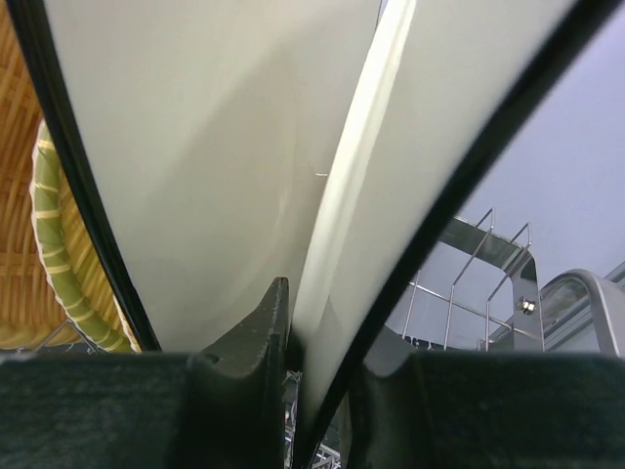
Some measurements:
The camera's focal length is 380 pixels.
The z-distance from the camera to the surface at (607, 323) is 19.0 cm.
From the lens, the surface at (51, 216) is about 13.5 cm away.
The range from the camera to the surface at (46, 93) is 5.5 cm.
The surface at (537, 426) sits 3.0 cm from the camera.
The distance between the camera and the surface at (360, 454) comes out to 6.4 cm.
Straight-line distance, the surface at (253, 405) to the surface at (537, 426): 3.3 cm.
